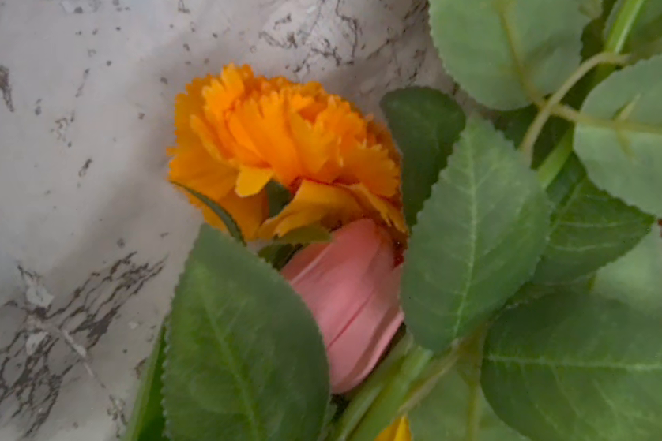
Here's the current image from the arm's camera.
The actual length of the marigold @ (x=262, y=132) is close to 61 millimetres.
